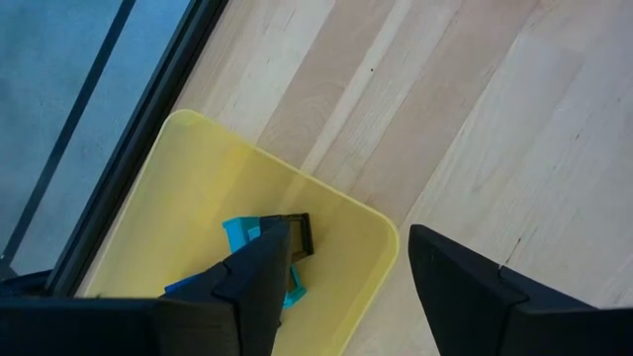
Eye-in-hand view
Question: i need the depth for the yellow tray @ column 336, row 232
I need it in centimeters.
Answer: 25.9 cm

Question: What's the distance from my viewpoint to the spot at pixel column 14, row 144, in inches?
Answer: 63.2 in

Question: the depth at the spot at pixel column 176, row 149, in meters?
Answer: 0.253 m

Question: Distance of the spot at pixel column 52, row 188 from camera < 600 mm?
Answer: No

